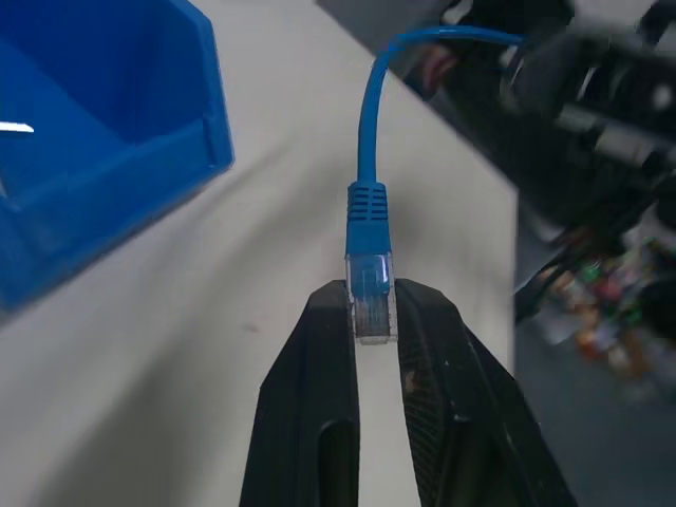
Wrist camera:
(1) Give me the depth of the surface at (44, 305). Use a full sentence.
Solution: The camera sees the surface at (44, 305) at a depth of 15.2 centimetres.
(2) How far would I have to move to get from the surface at (44, 305) to the surface at (378, 260) in a straight line? Use a full sentence.
Solution: The vector from the surface at (44, 305) to the surface at (378, 260) has a length of 13.1 centimetres.
(3) Please tell me the depth of the surface at (160, 448) as seen from the camera. Use a full sentence.
Solution: Seen from the camera, the surface at (160, 448) lies at a depth of 14.7 centimetres.
(4) depth of the surface at (64, 352)
Use a full sentence.
Solution: The surface at (64, 352) appears at a camera distance of 14.8 centimetres.
(5) What's the distance to the surface at (593, 77) from the camera position? Use a full sentence.
Solution: The camera is separated from the surface at (593, 77) by 14.0 centimetres.
(6) does the surface at (102, 287) exceed 30 centimetres in distance from the camera
True or false?
Solution: false
(7) Give me the range from the camera to the surface at (378, 260). Use a full sentence.
Solution: The surface at (378, 260) lies at roughly 9.9 centimetres from the camera.
